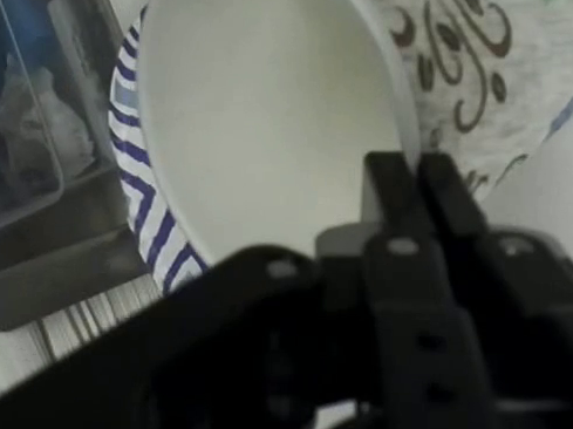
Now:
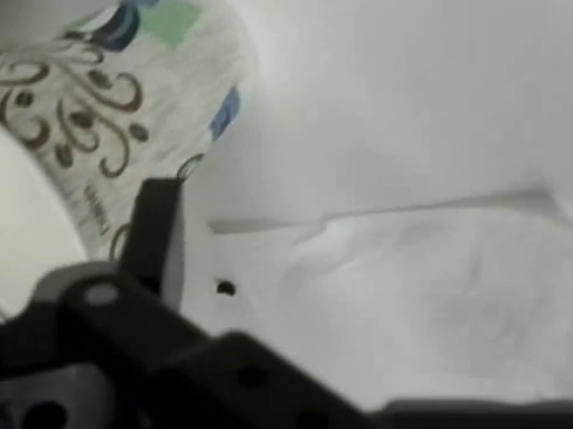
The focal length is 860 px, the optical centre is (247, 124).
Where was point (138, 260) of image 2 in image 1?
on the gripper
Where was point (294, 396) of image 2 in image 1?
on the gripper
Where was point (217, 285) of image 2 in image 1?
hidden
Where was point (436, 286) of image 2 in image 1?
out of view
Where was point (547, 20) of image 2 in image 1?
out of view
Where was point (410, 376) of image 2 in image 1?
out of view
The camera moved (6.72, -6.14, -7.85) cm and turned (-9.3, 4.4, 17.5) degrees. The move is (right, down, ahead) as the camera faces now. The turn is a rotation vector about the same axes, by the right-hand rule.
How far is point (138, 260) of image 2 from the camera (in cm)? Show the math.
Match in image 1: it moves with the camera, so can't triangulate
Depth ≈ 12.8 cm
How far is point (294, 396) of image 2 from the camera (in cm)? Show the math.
Match in image 1: it moves with the camera, so can't triangulate
Depth ≈ 8.8 cm
